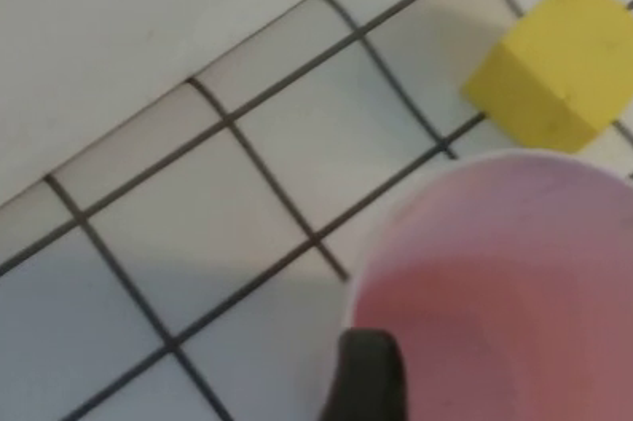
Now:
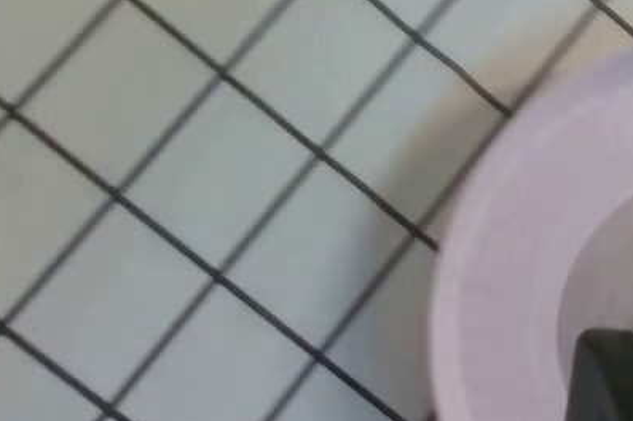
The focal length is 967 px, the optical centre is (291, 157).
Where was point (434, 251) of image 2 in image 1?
out of view
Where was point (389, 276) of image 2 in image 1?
out of view
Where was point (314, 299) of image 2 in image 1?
out of view
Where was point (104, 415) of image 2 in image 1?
out of view
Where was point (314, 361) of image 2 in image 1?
out of view
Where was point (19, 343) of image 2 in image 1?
out of view
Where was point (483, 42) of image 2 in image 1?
out of view
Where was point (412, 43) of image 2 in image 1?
out of view
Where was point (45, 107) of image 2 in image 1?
hidden
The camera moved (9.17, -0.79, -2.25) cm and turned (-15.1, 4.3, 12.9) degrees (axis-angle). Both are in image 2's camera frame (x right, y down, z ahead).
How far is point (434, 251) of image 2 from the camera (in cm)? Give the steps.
In image 1: out of view, so can't triangulate
Depth by eye ≈ 30.0 cm
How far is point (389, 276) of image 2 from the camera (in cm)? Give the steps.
In image 1: out of view, so can't triangulate
Depth by eye ≈ 29.7 cm
